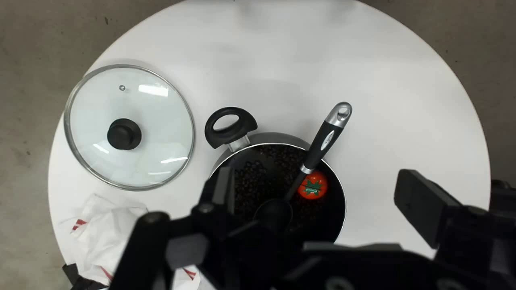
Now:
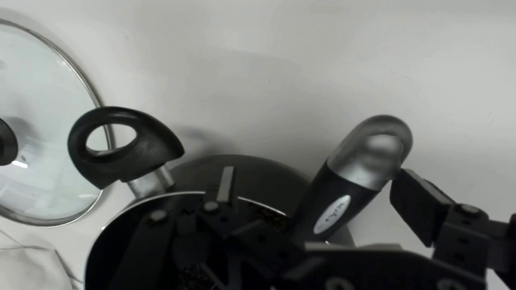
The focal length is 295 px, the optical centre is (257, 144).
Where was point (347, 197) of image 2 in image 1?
[333, 131]
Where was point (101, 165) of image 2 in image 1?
[220, 134]
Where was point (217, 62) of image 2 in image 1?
[258, 84]
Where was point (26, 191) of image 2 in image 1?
[131, 168]
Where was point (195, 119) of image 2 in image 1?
hidden
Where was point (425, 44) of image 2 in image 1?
[359, 72]
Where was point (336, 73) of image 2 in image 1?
[319, 87]
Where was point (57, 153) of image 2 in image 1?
[156, 141]
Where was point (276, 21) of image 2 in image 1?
[289, 63]
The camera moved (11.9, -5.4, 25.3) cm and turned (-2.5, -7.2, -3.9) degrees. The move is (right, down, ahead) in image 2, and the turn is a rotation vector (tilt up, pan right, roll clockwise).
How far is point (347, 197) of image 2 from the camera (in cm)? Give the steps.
Match in image 1: (333, 131)
Lens distortion: small
With the camera's turn undone = (333, 131) rotated by (2.5, 7.2, 3.9) degrees = (376, 124)
Disparity in y = 124 − 197 = -73 px
Pixels from centre = 124 − 144 = -20 px
Depth = (focal length × move down − pixels from centre × move ahead) / disparity = (295 × (-5.4) − (-20) × 25.3) / (-73) = (-1593 − (-506)) / (-73) = -1087 / (-73) = 14.9 cm
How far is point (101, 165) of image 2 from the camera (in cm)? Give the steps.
Match in image 1: (220, 134)
Lens distortion: small
With the camera's turn undone = (220, 134) rotated by (2.5, 7.2, 3.9) degrees = (258, 120)
Disparity in x = 258 − 101 = 157 px
Pixels from centre = 258 − 257 = 1 px
Depth = (focal length × move right − pixels from centre × move ahead) / disparity = (295 × 11.9 − 1 × 25.3) / 157 = (3510.5 − 25.3) / 157 = 3485.2 / 157 = 22.2 cm
